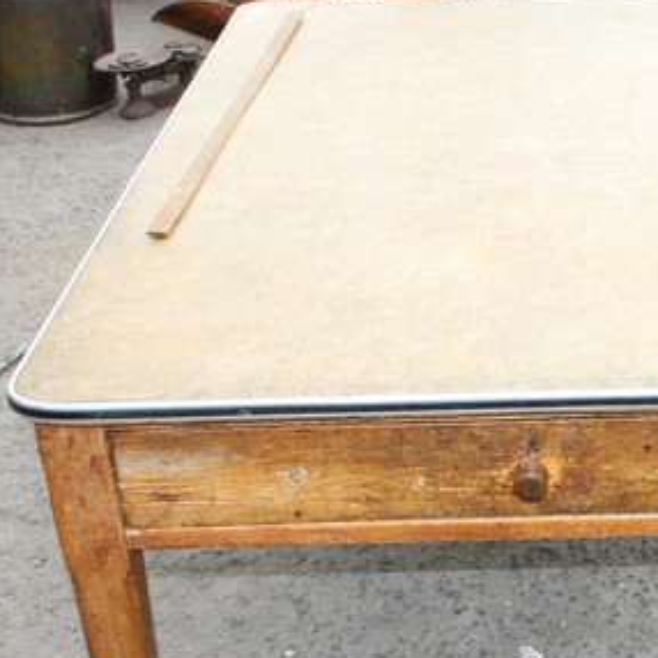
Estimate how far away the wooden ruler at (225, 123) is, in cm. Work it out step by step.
Endpoints: (303, 10), (154, 239)
Physical span: about 36.4 cm
Span in the image = sqrt((303 - 154)^2 + (239 - 10)^2) = 273 px
Focal length: about 1390 px
Depth = focal length * physical span / span in the image = 1390 * 36.4 / 273 = 185.3 cm
